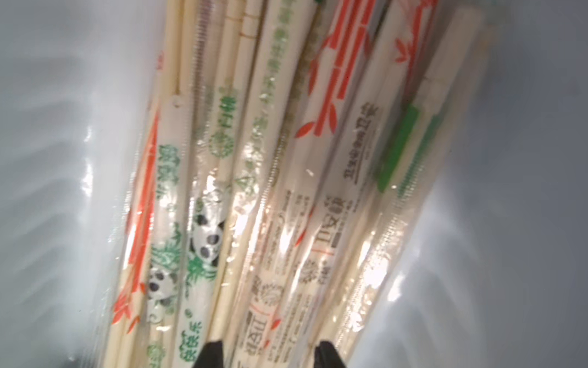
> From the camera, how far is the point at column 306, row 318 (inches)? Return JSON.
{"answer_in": 5.3}
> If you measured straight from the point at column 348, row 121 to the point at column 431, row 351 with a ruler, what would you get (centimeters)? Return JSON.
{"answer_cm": 8.1}
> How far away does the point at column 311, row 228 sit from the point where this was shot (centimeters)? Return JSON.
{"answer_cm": 12.2}
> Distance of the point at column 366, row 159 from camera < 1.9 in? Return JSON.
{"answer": false}
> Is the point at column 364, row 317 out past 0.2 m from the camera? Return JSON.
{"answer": false}
